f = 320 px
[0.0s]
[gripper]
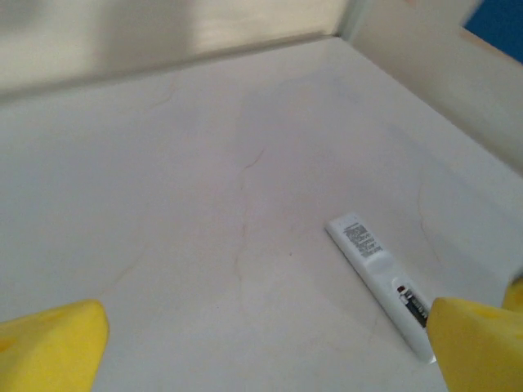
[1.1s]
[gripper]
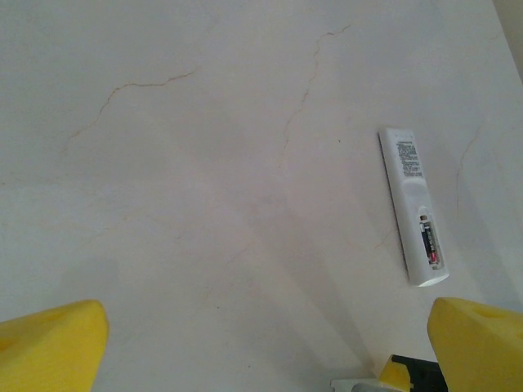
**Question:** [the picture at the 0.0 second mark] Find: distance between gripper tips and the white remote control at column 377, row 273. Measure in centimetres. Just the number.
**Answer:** 30.1

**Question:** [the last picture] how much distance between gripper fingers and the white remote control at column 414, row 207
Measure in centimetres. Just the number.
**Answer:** 31.3

